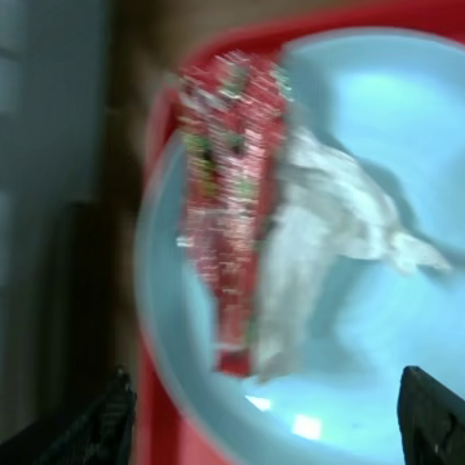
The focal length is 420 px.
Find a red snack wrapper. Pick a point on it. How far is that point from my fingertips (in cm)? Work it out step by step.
Where the fingertips would meet: pixel (265, 385), depth ≈ 9.5 cm
Red snack wrapper: pixel (234, 98), depth ≈ 18.2 cm
Ahead = object depth - fingertip depth = 18.2 - 9.5 = 8.7 cm
Right of the fingertips ≈ -1.3 cm
Down from the fingertips ≈ -9.3 cm
Straight-line distance = √(ahead² + right² + down²) = √(8.7² + (-1.3)² + (-9.3)²) = 12.8 cm
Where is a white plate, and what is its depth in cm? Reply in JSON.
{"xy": [457, 136], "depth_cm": 16.4}
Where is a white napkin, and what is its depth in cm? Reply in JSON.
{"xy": [337, 215], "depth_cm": 17.2}
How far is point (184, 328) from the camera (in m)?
0.21
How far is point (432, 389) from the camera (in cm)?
7.9
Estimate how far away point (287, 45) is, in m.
0.19
